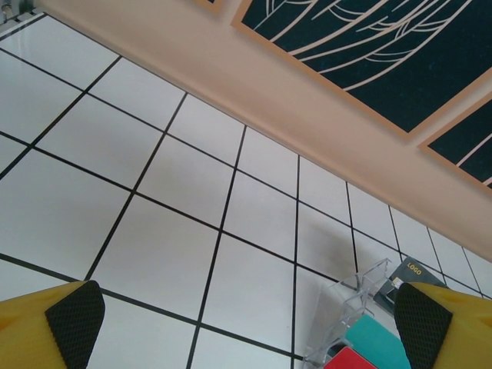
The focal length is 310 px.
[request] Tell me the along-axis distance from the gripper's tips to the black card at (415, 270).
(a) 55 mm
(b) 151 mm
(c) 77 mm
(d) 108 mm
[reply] (b)
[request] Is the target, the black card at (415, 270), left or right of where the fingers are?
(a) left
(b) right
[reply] (b)
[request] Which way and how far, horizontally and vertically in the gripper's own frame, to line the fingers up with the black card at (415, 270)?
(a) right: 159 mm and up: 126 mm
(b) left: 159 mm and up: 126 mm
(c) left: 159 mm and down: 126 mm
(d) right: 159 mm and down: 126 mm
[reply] (d)
